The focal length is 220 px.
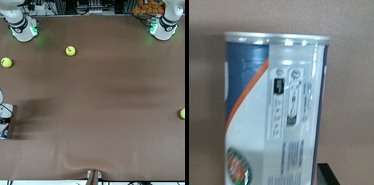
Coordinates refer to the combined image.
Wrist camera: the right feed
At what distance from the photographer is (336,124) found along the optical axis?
227mm

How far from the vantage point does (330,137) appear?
0.230 metres

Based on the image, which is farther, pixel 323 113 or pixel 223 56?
pixel 323 113

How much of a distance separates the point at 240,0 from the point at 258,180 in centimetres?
14.7

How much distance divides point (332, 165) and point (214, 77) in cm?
15.3

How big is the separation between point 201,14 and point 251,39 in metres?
0.087

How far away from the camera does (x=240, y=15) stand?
0.191 metres

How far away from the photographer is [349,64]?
212 mm

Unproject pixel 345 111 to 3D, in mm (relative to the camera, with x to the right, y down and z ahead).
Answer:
(63, 19, 224)

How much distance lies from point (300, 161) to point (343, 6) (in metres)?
0.139

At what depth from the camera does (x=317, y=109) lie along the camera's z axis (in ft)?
0.540

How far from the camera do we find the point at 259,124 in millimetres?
140

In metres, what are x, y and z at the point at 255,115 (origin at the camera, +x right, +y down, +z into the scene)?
(-0.017, 0.015, 0.139)

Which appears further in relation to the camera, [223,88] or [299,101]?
[223,88]

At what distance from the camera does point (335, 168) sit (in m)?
0.240

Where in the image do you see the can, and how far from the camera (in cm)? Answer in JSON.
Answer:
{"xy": [274, 121], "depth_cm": 14.2}

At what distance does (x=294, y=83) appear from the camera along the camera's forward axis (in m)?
0.143

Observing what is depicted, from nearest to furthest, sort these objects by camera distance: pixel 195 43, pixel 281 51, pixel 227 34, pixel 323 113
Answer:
pixel 281 51 → pixel 227 34 → pixel 195 43 → pixel 323 113
